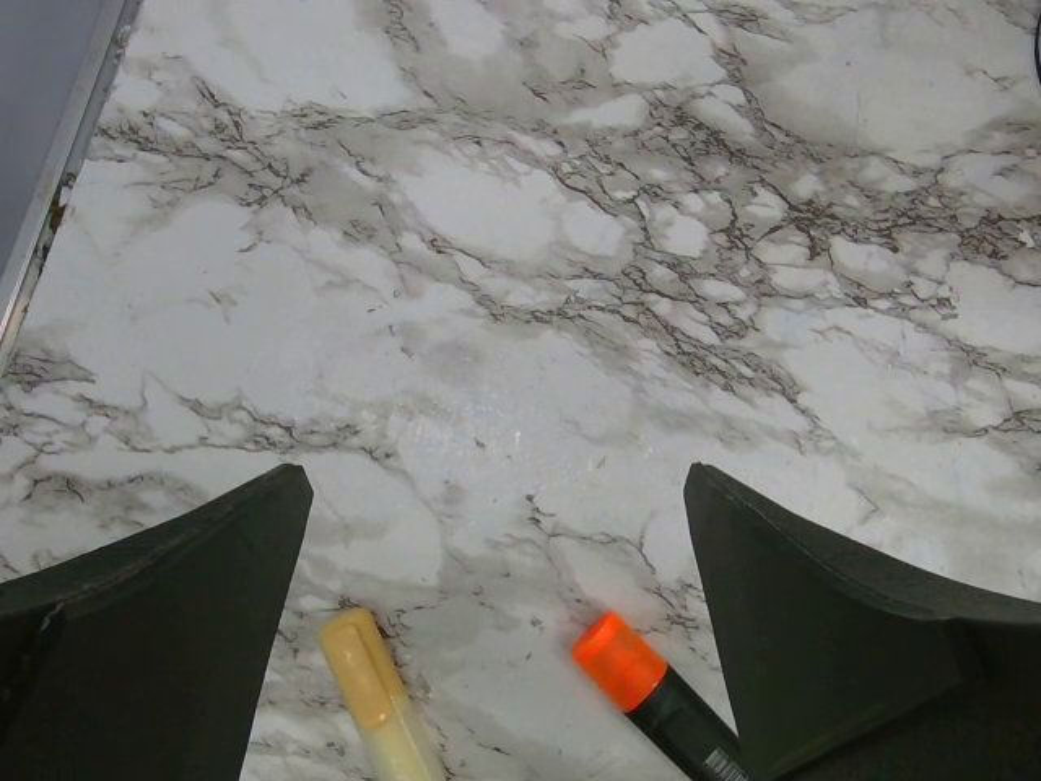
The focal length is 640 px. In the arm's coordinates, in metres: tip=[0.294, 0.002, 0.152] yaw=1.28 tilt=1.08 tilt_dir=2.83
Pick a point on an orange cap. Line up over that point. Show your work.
Orange cap: pixel (627, 667)
Going straight down, the gripper lands at: (498, 504)
Offset right in the picture ≈ 0.053 m
Offset up in the picture ≈ -0.067 m
Picture right, in the arm's axes = (cos(yaw), sin(yaw)) = (cos(1.28), sin(1.28)) = (0.287, 0.958)
Picture up, in the arm's axes = (-sin(yaw), cos(yaw)) = (-0.958, 0.287)
Move = offset right × picture right + offset up × picture up = 0.053 × (0.287, 0.958) + (-0.067) × (-0.958, 0.287) = (0.079, 0.032) m
Target = tip + move = (0.294, 0.002) + (0.079, 0.032) = (0.373, 0.034) m
Length of the move = √(0.079² + 0.032²) = 0.085 m
Lined up before the move (within 0.02 m)? 0.085 ≥ 0.02, so no
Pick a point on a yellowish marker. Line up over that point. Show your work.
Yellowish marker: pixel (360, 659)
Going straight down, the gripper lands at: (498, 504)
Offset right in the picture ≈ -0.056 m
Offset up in the picture ≈ -0.064 m
Picture right, in the arm's axes = (cos(yaw), sin(yaw)) = (cos(1.28), sin(1.28)) = (0.287, 0.958)
Picture up, in the arm's axes = (-sin(yaw), cos(yaw)) = (-0.958, 0.287)
Move = offset right × picture right + offset up × picture up = -0.056 × (0.287, 0.958) + (-0.064) × (-0.958, 0.287) = (0.045, -0.072) m
Target = tip + move = (0.294, 0.002) + (0.045, -0.072) = (0.339, -0.070) m
Length of the move = √(0.045² + (-0.072)²) = 0.085 m
Lined up before the move (within 0.02 m)? 0.085 ≥ 0.02, so no
